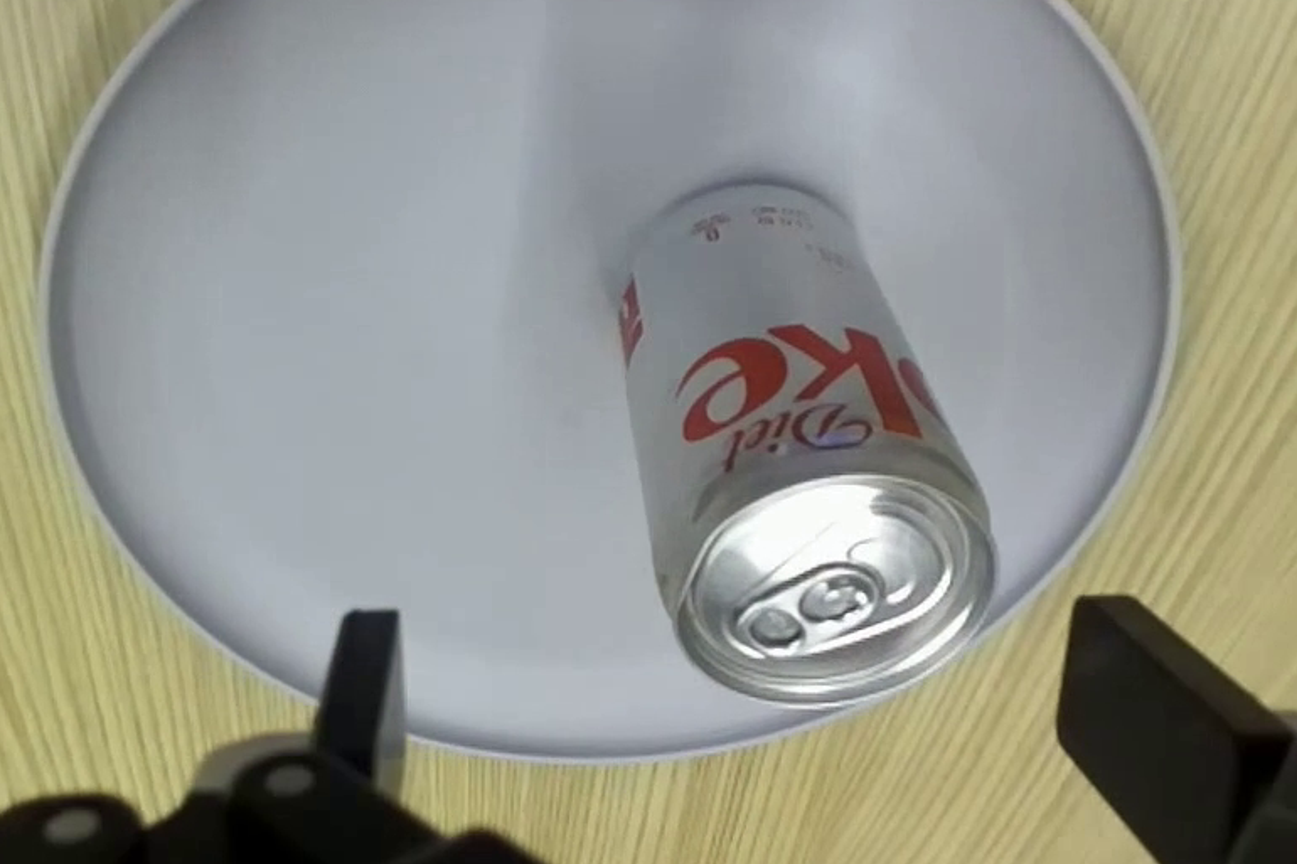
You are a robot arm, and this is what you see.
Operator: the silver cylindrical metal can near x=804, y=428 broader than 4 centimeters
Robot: Yes
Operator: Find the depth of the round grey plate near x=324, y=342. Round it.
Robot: Its depth is about 30 centimeters.
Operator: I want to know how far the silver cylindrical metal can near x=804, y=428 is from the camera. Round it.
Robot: Looks like 20 centimeters.
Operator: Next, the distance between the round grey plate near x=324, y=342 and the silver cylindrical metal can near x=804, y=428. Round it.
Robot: Close to 14 centimeters.
